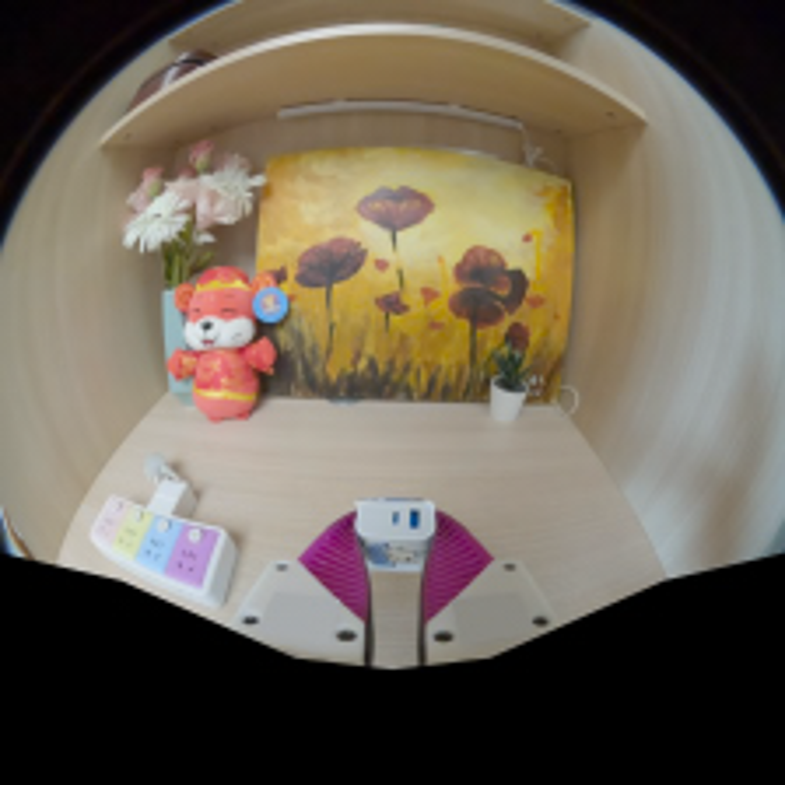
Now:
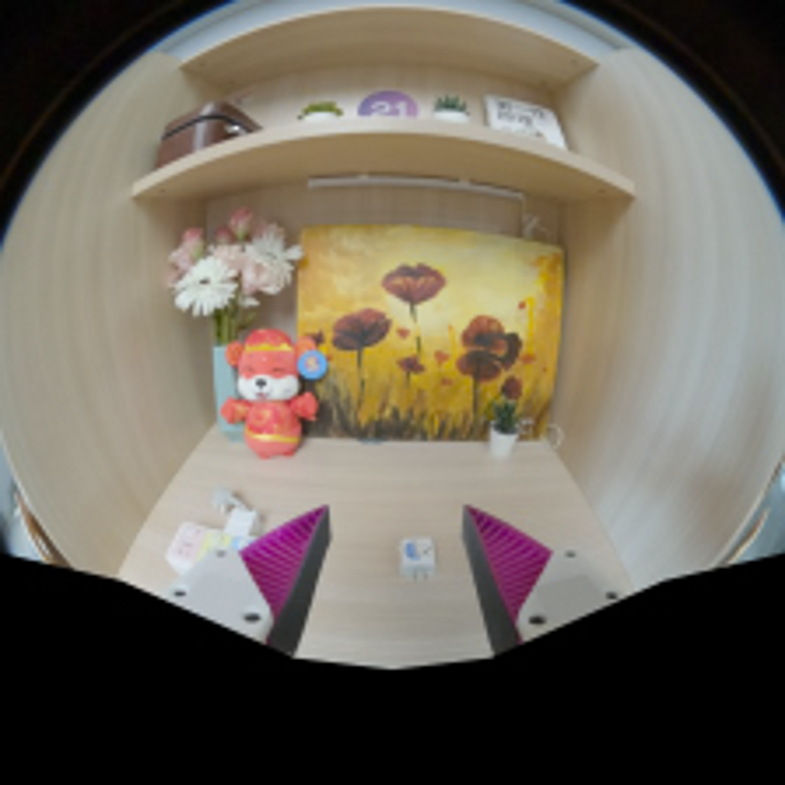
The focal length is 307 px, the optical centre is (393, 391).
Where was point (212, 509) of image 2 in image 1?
[146, 482]
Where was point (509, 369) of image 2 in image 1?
[514, 313]
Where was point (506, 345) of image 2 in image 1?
[509, 283]
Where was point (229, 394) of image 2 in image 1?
[177, 345]
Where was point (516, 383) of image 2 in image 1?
[523, 331]
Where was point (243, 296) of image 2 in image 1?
[197, 231]
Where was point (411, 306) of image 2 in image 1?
[392, 234]
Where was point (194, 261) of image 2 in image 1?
[150, 200]
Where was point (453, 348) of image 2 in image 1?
[444, 284]
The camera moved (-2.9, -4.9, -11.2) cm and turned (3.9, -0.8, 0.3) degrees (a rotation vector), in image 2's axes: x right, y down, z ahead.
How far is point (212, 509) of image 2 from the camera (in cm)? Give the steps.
Match in image 1: (146, 482)
Lens distortion: too large to triangulate
Estimated depth ≈ 40.5 cm
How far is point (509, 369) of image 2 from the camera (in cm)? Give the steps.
Match in image 1: (514, 313)
Lens distortion: too large to triangulate
Estimated depth ≈ 55.8 cm
